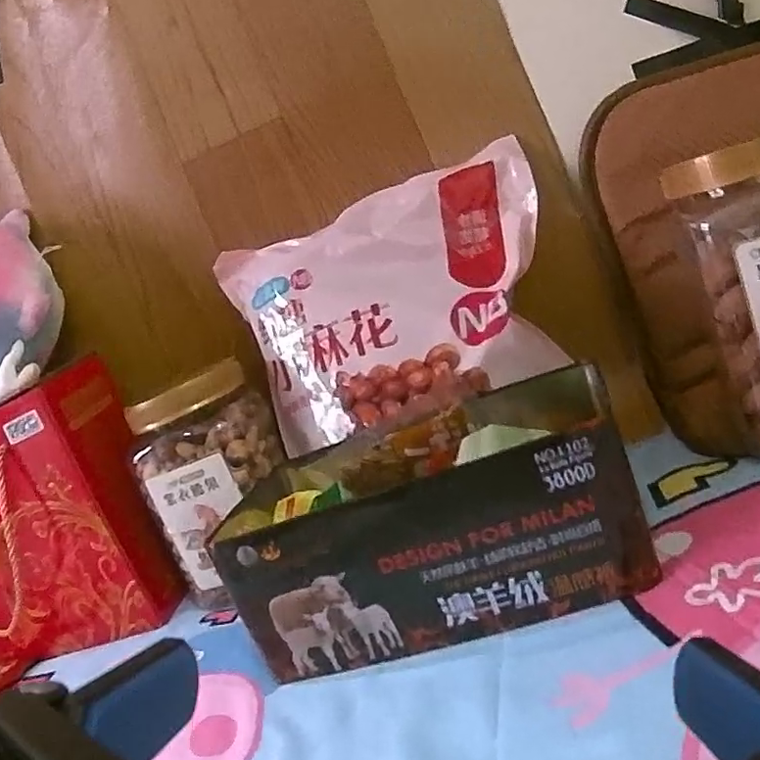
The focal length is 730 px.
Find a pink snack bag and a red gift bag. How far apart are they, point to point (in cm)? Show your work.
Pink snack bag: pixel (394, 304), depth ~ 46.6 cm
Red gift bag: pixel (31, 509), depth ~ 47.2 cm
Difference in the image plane ~ 29.8 cm
Depth difference = 47.2 - 46.6 = 0.6 cm
Distance = sqrt(difference in the image plane**2 + depth difference**2) = sqrt(29.8**2 + 0.6**2) = 29.8 cm
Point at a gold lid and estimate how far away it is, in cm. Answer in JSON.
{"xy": [187, 398], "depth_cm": 46.1}
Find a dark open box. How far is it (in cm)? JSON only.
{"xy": [443, 548], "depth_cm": 32.4}
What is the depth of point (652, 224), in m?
0.486
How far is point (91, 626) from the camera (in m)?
0.508
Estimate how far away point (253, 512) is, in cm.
40.0
